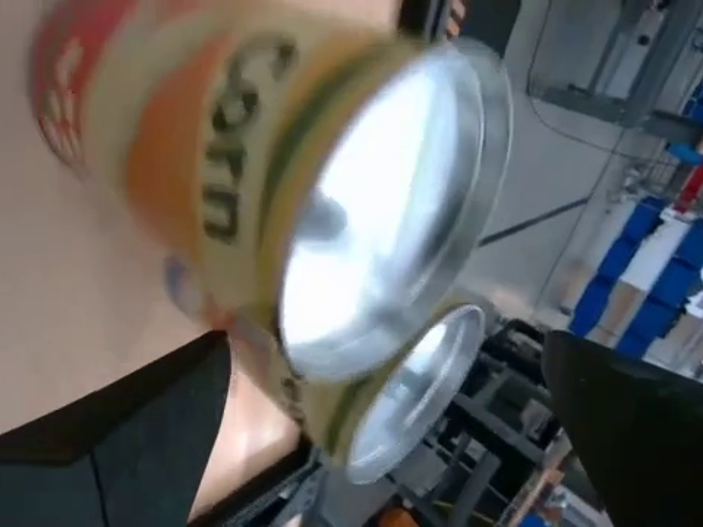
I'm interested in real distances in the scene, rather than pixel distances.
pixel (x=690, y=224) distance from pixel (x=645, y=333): 1.3 m
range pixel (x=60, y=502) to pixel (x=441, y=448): 4.4 m
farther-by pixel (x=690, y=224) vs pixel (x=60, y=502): 4.5 m
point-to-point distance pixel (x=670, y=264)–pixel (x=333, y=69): 5.7 m
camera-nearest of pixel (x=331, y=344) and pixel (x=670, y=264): pixel (x=331, y=344)
